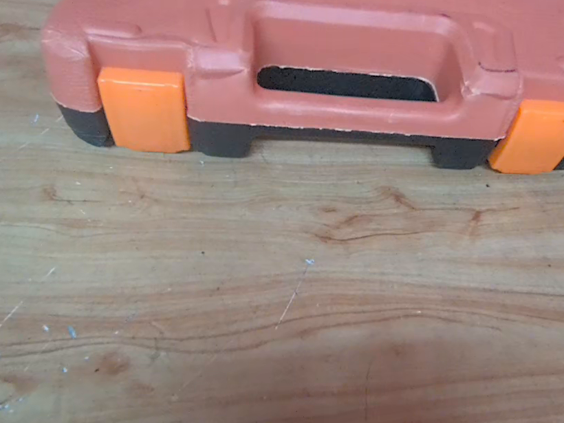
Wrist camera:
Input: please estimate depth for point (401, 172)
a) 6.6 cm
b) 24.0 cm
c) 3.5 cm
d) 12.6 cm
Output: b
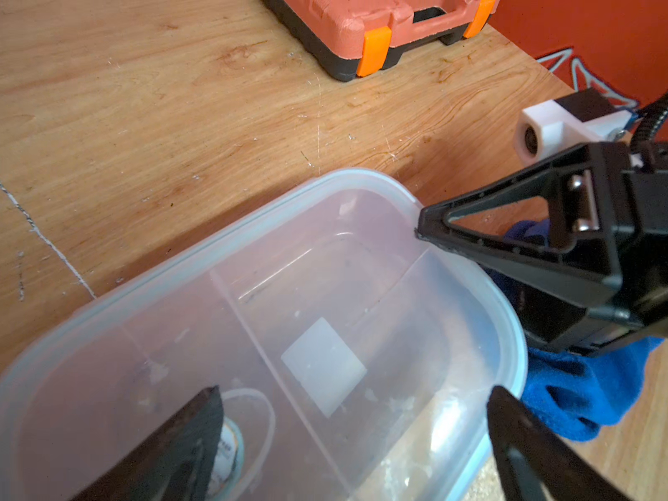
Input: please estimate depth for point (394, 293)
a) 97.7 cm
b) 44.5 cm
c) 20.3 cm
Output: c
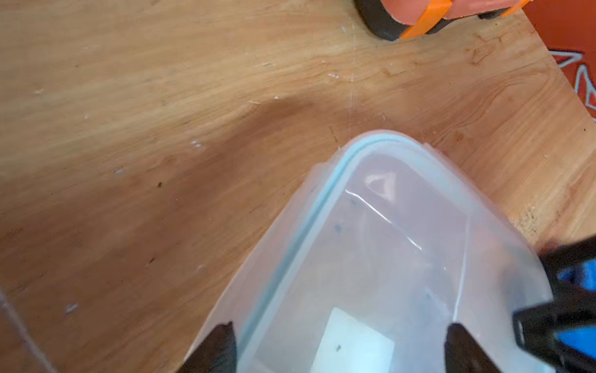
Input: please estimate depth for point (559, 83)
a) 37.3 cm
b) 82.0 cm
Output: a
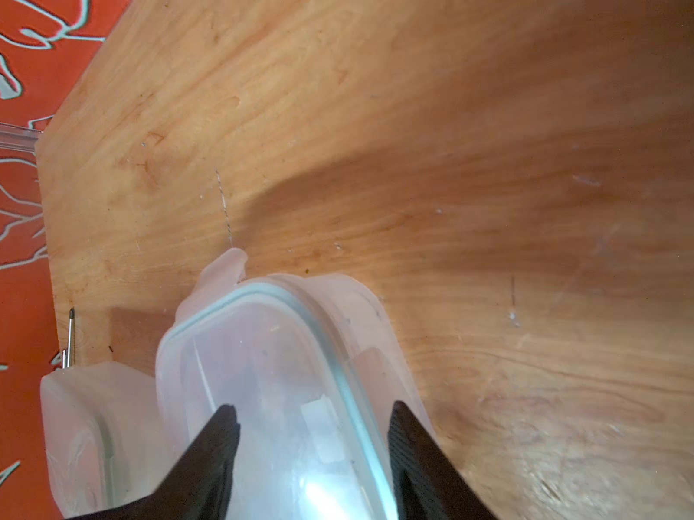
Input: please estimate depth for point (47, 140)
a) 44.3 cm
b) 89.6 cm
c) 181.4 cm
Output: a
